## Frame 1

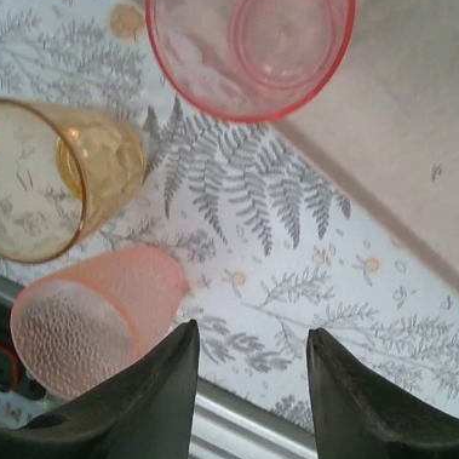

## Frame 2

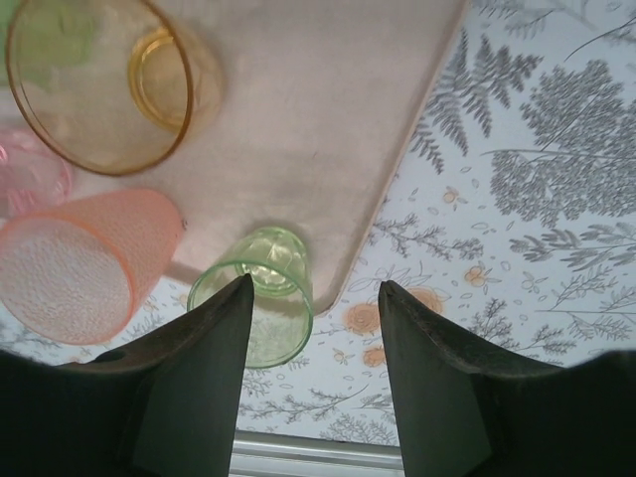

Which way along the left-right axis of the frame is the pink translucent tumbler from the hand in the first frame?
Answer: left
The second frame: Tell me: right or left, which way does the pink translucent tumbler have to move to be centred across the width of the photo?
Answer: right
